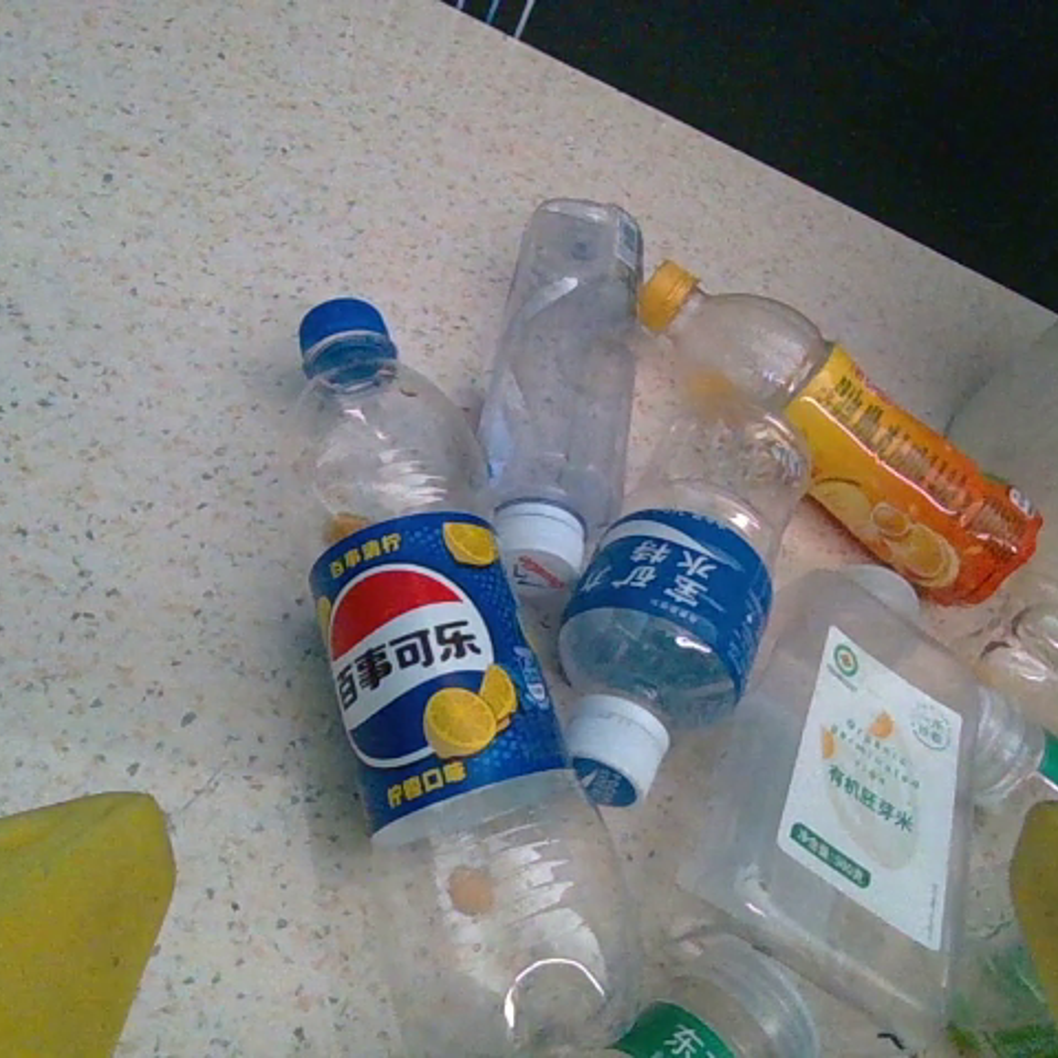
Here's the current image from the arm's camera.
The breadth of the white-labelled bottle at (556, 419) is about 5.2 centimeters.
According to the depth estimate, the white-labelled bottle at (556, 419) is 30.5 centimeters from the camera.
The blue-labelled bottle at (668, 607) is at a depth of 25.7 centimeters.
